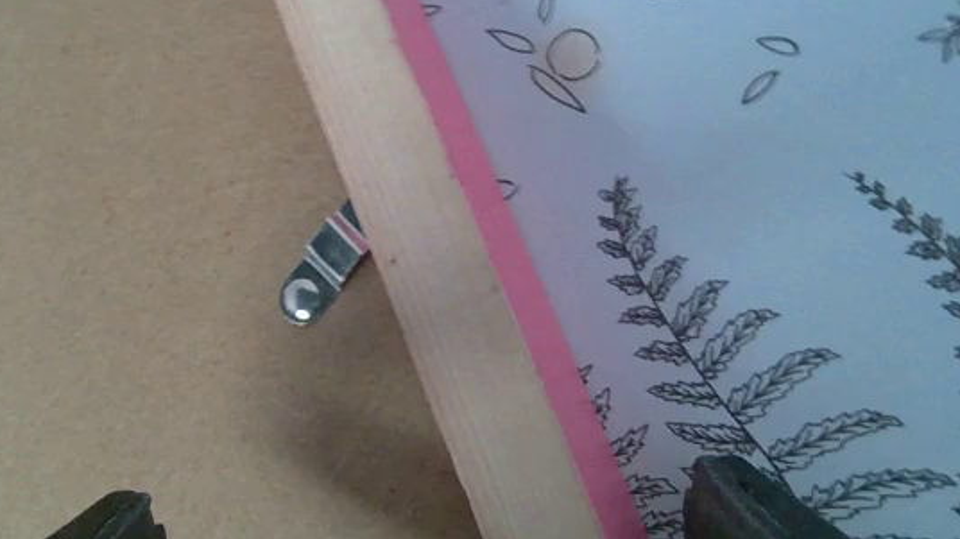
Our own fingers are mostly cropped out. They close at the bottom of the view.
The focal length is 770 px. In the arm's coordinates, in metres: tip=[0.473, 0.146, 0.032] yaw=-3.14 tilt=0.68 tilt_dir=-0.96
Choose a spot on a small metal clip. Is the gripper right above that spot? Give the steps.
Small metal clip: pixel (339, 244)
Spot straight below the gripper: (413, 522)
Error right in the image ≈ -0.009 m
Error up in the image ≈ 0.037 m
Image right, in the arm's axes = (cos(yaw), sin(yaw)) = (cos(-3.14), sin(-3.14)) = (-1.000, -0.002)
Image up, in the arm's axes = (-sin(yaw), cos(yaw)) = (0.002, -1.000)
Move = error right · image right + error up · image up = -0.009 · (-1.000, -0.002) + 0.037 · (0.002, -1.000) = (0.009, -0.037) m
Goal = tip + move = (0.473, 0.146) + (0.009, -0.037) = (0.482, 0.109) m
Distance to move = √(0.009² + (-0.037)²) = 0.038 m
Lined up (within 0.02 m)? 0.038 ≥ 0.02, so no
